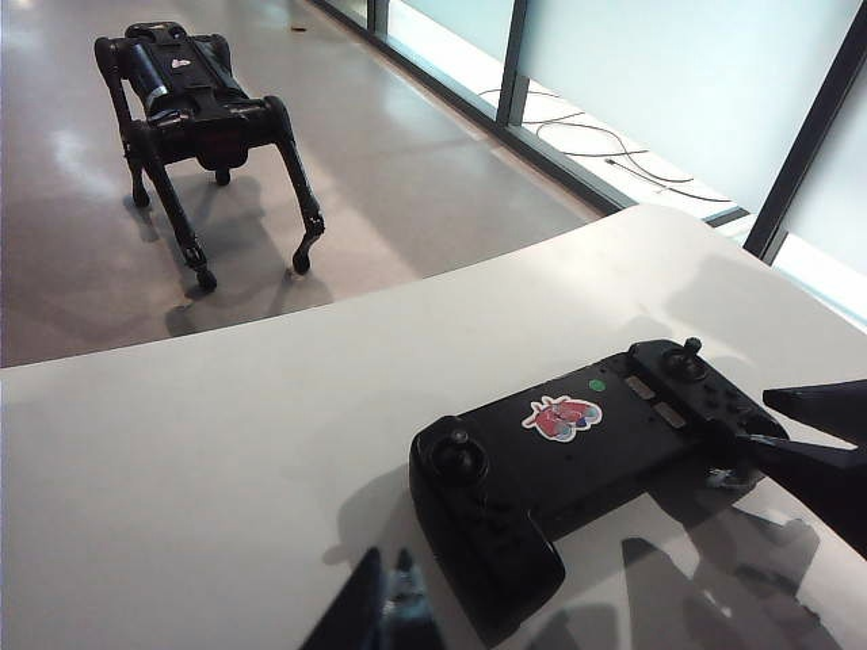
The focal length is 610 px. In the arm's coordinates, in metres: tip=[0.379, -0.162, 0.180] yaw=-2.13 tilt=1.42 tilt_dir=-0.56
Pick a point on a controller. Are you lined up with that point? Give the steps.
Controller: at (507, 474)
Going straight down, the gripper lands: below the image
Gap right in the image ≈ 0.046 m
Gap up in the image ≈ 0.163 m
Image right, in the arm's axes = (cos(yaw), sin(yaw)) = (cos(-2.13), sin(-2.13)) = (-0.531, -0.848)
Image up, in the arm's axes = (-sin(yaw), cos(yaw)) = (0.848, -0.531)
Move = gap right × image right + gap up × image up = 0.046 × (-0.531, -0.848) + 0.163 × (0.848, -0.531) = (0.114, -0.126) m
New position = tip + move = (0.379, -0.162) + (0.114, -0.126) = (0.493, -0.288) m
Length of the move = √(0.114² + (-0.126)²) = 0.170 m
Lined up (within 0.02 m)? 0.170 ≥ 0.02, so no
